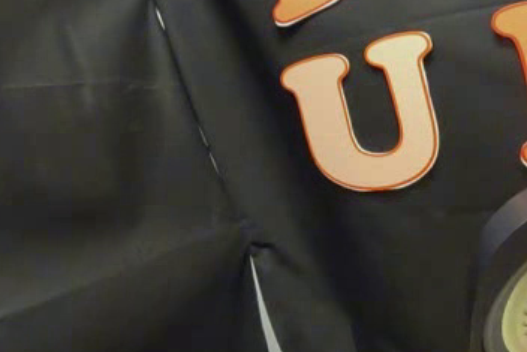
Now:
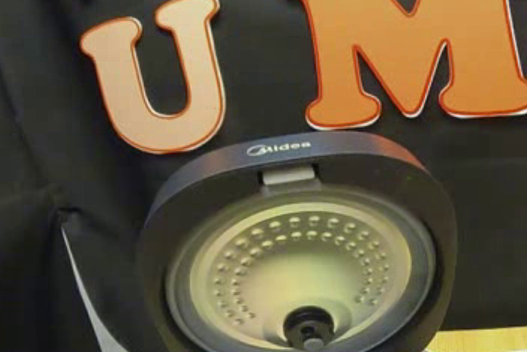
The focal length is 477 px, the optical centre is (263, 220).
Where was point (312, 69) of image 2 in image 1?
[526, 109]
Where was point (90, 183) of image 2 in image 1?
[284, 219]
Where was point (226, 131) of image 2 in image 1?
[439, 169]
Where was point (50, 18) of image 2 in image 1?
[241, 52]
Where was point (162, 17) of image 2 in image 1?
[371, 54]
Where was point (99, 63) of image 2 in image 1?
[302, 99]
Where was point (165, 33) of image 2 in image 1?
[375, 70]
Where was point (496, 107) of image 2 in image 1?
out of view
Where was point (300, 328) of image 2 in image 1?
out of view
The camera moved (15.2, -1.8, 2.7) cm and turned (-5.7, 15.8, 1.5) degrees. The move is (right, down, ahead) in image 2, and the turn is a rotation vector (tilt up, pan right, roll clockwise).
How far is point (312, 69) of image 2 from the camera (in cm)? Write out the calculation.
Same point in image 1: (526, 109)
Lens distortion: too large to triangulate
Depth ≈ 73.2 cm
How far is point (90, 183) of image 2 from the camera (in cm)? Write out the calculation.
Same point in image 1: (284, 219)
Lens distortion: too large to triangulate
Depth ≈ 108.2 cm
